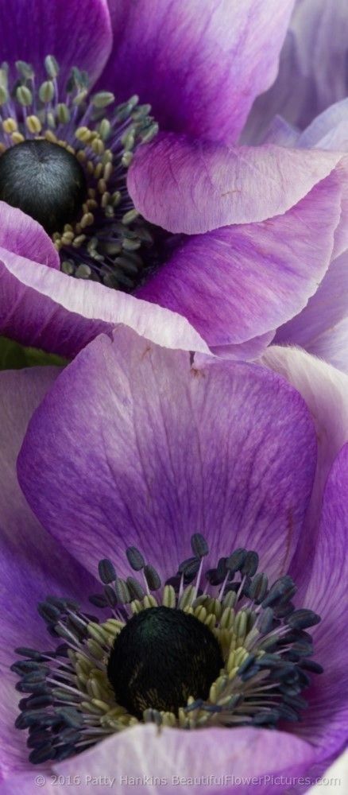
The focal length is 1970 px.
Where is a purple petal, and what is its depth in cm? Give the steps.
Pixel: (169, 456)
Edges: (24, 444), (312, 471)
Size in pixels = sqrt((312 - 24)^2 + (471 - 444)^2) = 289 px
Physical size ≈ 2.9 cm
Depth = focal length * physical size / size in pixels = 1970 * 2.9 / 289 = 19.8 cm
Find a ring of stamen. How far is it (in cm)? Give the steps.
Pixel: (219, 607)
Edges: (19, 688), (319, 619)
Size in pixels = sqrt((319 - 19)^2 + (688 - 619)^2) = 308 px
Physical size ≈ 3.1 cm
Depth = focal length * physical size / size in pixels = 1970 * 3.1 / 308 = 19.8 cm
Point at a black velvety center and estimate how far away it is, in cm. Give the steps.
Pixel: (163, 661)
Edges: (113, 688), (213, 635)
Size in pixels = sqrt((213 - 113)^2 + (688 - 635)^2) = 113 px
Physical size ≈ 1.1 cm
Depth = focal length * physical size / size in pixels = 1970 * 1.1 / 113 = 19.2 cm
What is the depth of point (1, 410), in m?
0.201
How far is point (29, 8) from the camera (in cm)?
22.5
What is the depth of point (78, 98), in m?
0.228
